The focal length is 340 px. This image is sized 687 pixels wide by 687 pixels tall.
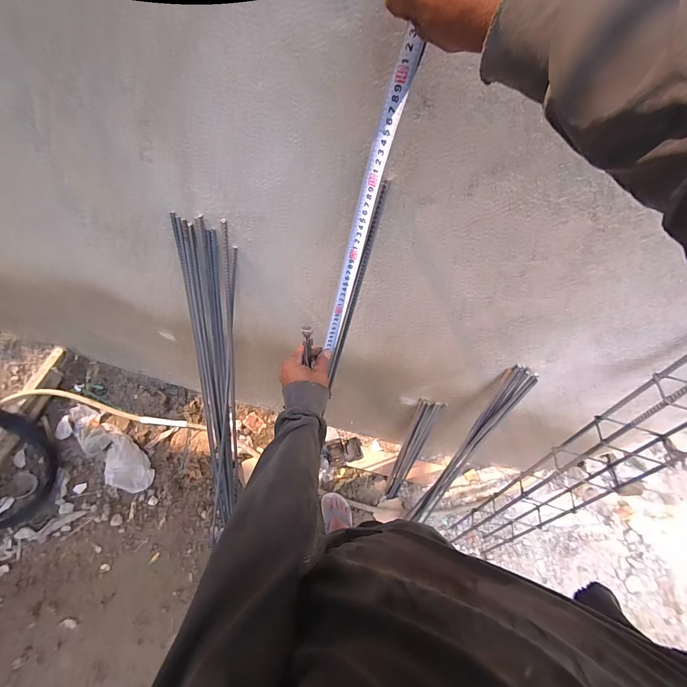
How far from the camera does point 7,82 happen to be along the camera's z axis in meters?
0.483

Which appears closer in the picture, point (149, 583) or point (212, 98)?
point (212, 98)

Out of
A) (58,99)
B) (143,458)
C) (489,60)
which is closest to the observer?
(489,60)

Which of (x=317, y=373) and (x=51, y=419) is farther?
(x=51, y=419)

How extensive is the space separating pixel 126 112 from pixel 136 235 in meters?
0.267

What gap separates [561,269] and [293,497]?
0.507 metres

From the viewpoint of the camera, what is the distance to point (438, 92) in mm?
363

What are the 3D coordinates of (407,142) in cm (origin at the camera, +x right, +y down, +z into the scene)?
(7.9, -24.7, 41.3)

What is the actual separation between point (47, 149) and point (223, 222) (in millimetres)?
307

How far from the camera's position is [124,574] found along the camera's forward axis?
1211 mm

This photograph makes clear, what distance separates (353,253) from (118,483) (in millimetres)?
1415

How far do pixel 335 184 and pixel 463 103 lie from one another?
0.624 ft

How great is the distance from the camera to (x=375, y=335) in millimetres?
789

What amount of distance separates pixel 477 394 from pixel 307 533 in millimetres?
665

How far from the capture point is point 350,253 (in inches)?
18.30

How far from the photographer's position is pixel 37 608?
114.8 centimetres

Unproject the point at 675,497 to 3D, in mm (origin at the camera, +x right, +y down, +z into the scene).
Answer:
(1415, 658, 1432)

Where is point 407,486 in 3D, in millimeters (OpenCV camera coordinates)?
(271, 600, 1414)

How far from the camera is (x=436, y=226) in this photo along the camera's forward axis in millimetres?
505

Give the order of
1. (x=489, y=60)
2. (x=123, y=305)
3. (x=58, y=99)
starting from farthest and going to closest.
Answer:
(x=123, y=305) > (x=58, y=99) > (x=489, y=60)

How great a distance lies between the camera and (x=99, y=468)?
135.9 cm

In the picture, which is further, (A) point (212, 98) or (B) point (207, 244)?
(B) point (207, 244)

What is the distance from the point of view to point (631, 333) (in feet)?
1.959
